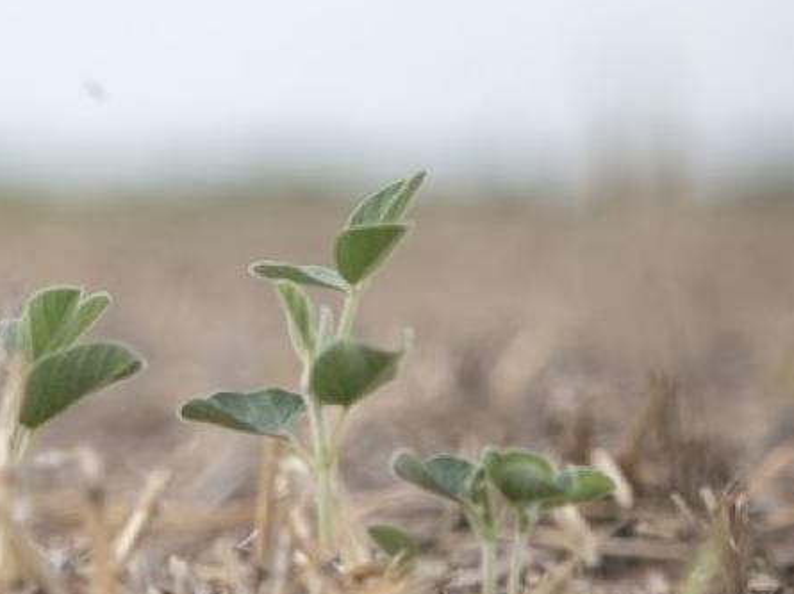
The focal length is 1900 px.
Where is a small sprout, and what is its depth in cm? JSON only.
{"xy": [322, 348], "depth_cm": 48.9}
